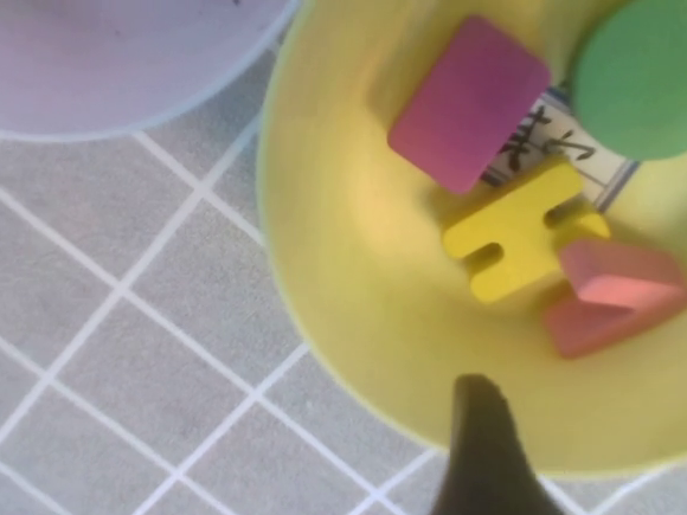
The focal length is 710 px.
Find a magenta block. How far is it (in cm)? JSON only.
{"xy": [468, 100], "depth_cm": 15.7}
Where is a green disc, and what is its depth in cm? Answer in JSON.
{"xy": [652, 77], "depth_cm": 15.2}
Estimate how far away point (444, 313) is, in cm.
18.4
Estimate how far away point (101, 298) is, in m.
0.204
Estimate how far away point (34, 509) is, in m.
0.236
